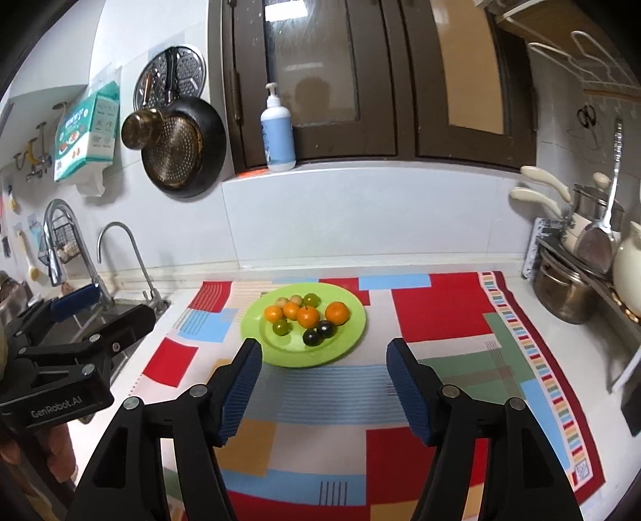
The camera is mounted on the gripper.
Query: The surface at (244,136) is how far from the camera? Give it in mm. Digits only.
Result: 467
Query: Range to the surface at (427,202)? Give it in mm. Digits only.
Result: 452
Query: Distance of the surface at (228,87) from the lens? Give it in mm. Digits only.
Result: 396
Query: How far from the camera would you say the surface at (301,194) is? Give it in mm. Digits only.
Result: 465
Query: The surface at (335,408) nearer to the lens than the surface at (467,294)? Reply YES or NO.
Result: YES
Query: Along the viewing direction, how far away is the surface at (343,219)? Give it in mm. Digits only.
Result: 486
